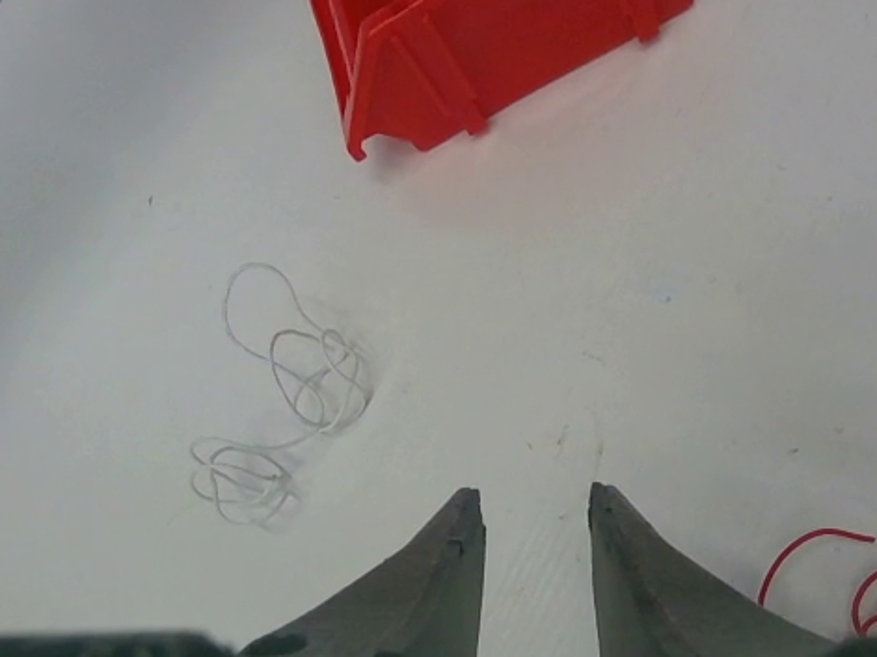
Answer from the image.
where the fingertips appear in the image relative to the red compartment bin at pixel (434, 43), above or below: Below.
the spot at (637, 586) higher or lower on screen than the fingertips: Lower.
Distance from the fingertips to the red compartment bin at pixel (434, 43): 228 mm.
